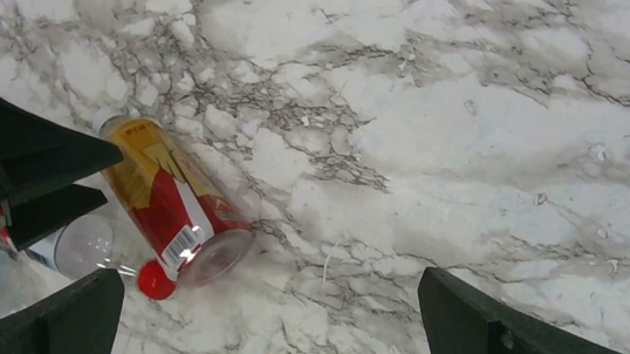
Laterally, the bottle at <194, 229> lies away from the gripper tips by 6.1cm to the left.
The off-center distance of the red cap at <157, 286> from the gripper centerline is 10.0cm to the left.
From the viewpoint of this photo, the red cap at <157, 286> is 41.3cm away.
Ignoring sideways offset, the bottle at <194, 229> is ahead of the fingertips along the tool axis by 14.8cm.
